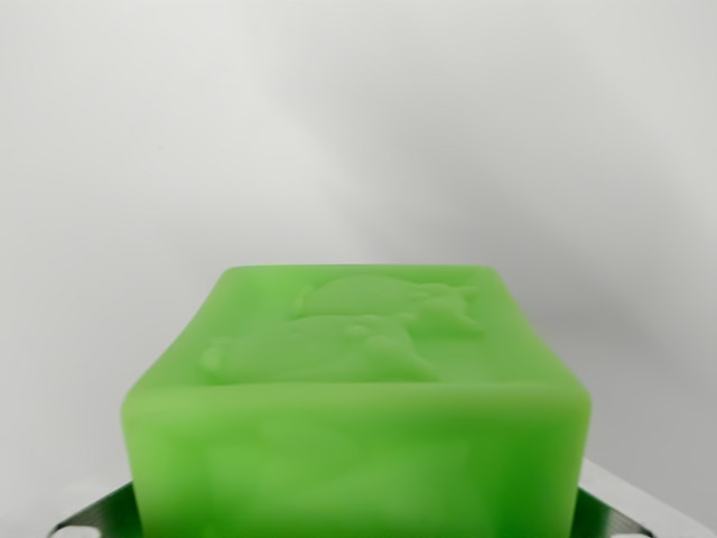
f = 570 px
In camera coordinates, pixel (x=26, y=373) has a depth of 10.1 inches.
The distance from the camera to pixel (x=34, y=370) comes out to 10.1 inches.
The distance from pixel (x=91, y=456) to pixel (x=485, y=160) is 8.8 inches.
The camera sees pixel (x=444, y=46) at a depth of 8.7 inches.
The z-distance from the camera to pixel (x=335, y=435) is 2.7 inches.
The depth at pixel (x=136, y=187) is 9.2 inches.
As far as I can tell, pixel (x=485, y=160) is 9.1 inches from the camera.
